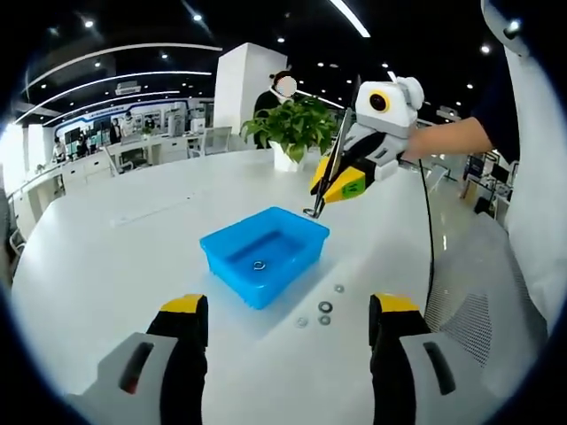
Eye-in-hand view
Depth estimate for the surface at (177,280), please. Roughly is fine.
23 cm
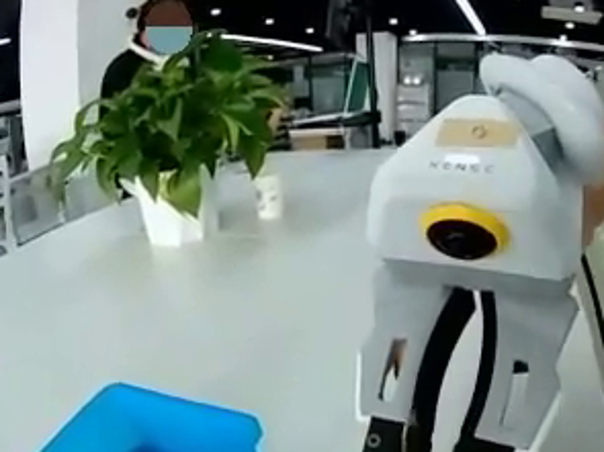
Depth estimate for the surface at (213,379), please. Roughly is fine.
33 cm
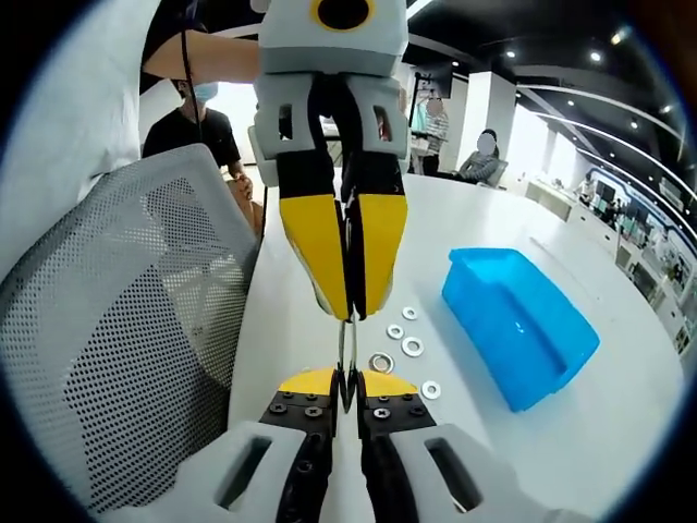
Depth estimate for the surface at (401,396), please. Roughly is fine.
8 cm
